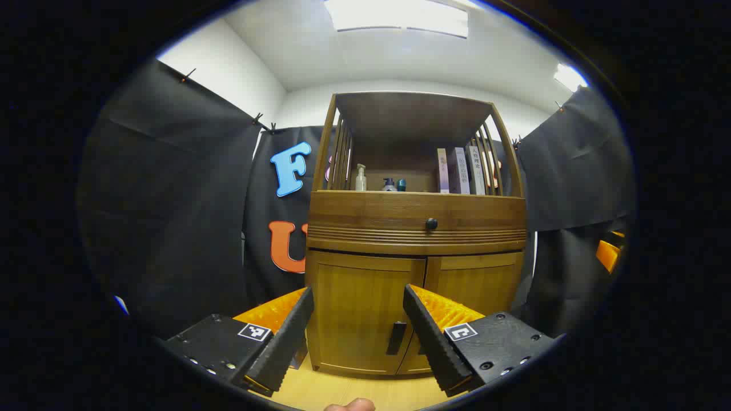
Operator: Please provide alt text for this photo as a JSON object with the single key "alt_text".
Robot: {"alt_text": "Fisheye view of a wooden cabinet with bottles and upright books on its open shelf, set against dark hangings, with two gripper fingers in the foreground."}
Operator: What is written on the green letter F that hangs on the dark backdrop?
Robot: The letter F is blue, not green.
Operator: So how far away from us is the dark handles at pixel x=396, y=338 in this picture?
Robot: approx. 325 mm
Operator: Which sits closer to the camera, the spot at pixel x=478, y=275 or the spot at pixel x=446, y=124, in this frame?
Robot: the spot at pixel x=478, y=275
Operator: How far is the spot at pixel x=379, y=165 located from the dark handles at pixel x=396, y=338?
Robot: approx. 704 mm
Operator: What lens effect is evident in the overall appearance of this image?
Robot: Fisheye distortion with dark, vignetted edges.
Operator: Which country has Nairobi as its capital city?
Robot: Kenya.
